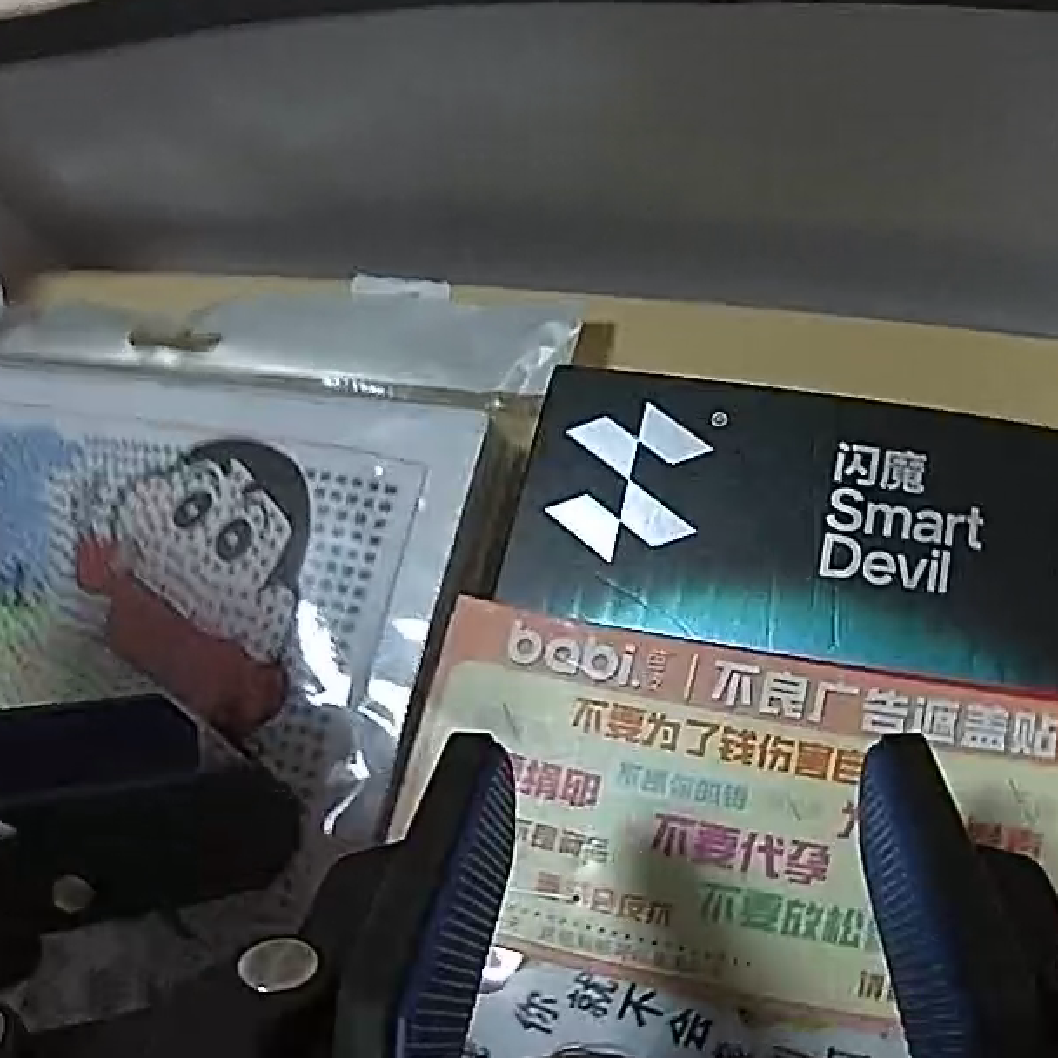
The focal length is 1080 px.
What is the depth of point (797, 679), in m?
0.16
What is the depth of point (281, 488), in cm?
19.0
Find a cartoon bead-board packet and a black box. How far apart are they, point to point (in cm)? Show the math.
Cartoon bead-board packet: at (247, 552), depth: about 18.5 cm
Black box: at (712, 512), depth: about 17.4 cm
Offset across the image: about 8.5 cm
Depth offset = 18.5 - 17.4 = 1.1 cm
Straight-line distance = sqrt(offset across the image^2 + depth offset^2) = sqrt(8.5^2 + 1.1^2) = 8.6 cm
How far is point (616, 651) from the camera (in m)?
0.17
